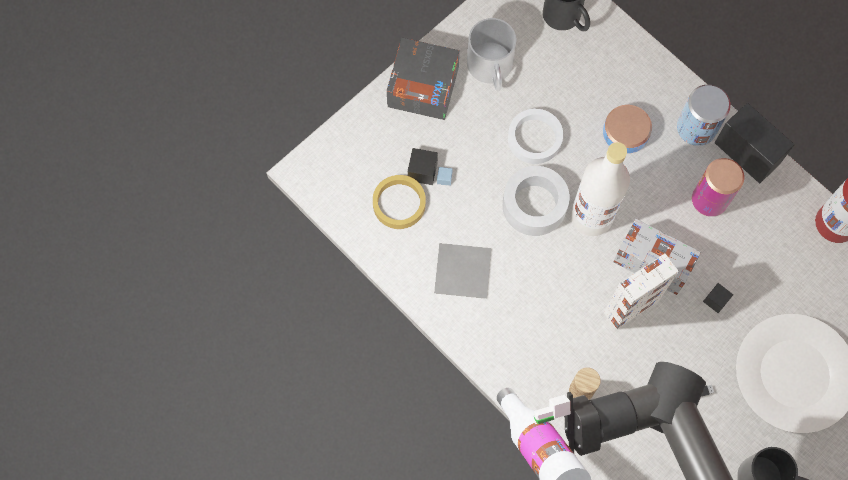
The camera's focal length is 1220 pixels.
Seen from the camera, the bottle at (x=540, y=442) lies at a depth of 171 cm.
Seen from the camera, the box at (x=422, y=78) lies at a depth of 219 cm.
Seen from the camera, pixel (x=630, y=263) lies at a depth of 212 cm.
